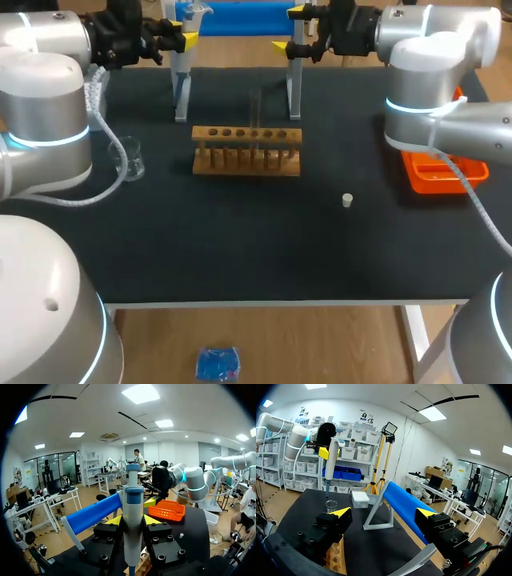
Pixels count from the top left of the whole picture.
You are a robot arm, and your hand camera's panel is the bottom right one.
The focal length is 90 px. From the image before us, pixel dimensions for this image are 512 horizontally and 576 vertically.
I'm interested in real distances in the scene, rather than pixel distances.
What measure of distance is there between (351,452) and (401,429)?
1.737 m

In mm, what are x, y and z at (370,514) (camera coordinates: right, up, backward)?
(-59, -156, -383)

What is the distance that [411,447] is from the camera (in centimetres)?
269.4

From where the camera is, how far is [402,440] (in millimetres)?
2505

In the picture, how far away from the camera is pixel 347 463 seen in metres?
2.167

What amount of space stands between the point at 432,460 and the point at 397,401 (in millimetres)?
2585

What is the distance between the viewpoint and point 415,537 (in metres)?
1.234

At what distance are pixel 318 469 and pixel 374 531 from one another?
69.40 inches

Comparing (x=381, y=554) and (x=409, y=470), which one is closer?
(x=381, y=554)

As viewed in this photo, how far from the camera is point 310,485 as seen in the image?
1430mm

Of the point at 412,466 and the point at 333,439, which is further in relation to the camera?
the point at 412,466

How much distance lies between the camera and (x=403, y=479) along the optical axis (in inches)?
115.25

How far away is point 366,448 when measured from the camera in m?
1.603

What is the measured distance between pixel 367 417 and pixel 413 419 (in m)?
1.515

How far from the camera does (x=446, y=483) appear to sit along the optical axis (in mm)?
2660

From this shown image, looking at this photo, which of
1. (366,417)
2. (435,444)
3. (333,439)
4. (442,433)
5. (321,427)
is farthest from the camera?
(435,444)

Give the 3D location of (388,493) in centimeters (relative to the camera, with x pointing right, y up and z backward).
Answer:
(1.7, -5.2, -33.2)
